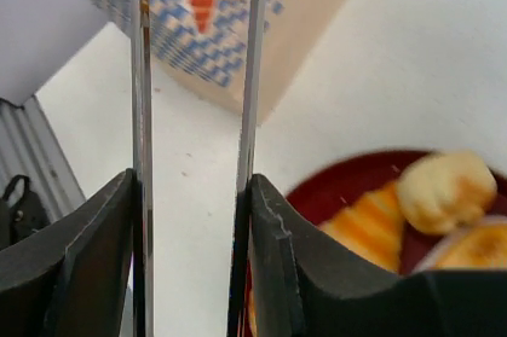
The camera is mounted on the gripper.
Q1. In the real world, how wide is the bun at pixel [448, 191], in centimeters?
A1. around 7.4 cm

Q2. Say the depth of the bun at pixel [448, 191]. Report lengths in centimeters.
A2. around 36.7 cm

